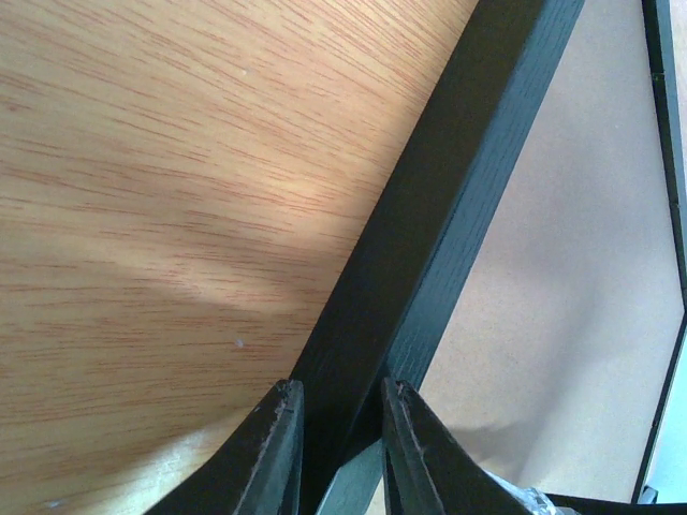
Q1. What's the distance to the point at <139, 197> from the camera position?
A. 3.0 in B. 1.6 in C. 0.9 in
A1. A

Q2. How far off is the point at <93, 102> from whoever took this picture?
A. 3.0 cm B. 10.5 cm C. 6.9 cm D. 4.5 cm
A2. C

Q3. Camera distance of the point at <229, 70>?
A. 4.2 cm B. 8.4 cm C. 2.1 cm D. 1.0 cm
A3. B

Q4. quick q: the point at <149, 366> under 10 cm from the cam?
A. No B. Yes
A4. B

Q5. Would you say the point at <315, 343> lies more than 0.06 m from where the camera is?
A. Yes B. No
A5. A

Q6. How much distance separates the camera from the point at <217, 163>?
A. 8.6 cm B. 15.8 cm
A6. A

